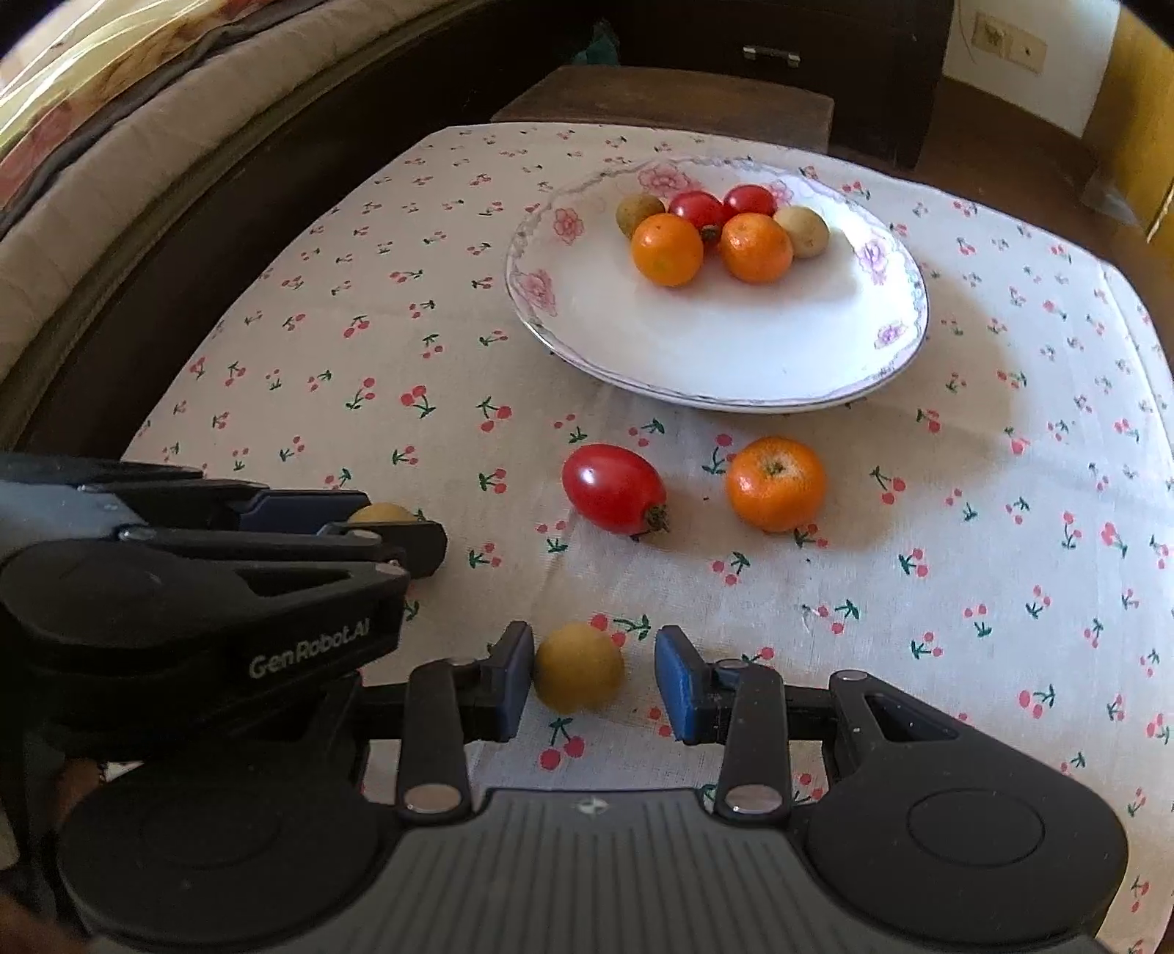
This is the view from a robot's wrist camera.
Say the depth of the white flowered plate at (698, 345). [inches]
about 8.8 inches
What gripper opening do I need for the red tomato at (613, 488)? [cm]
about 3.6 centimetres
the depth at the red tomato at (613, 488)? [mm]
about 176 millimetres
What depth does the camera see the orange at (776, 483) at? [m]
about 0.172 metres
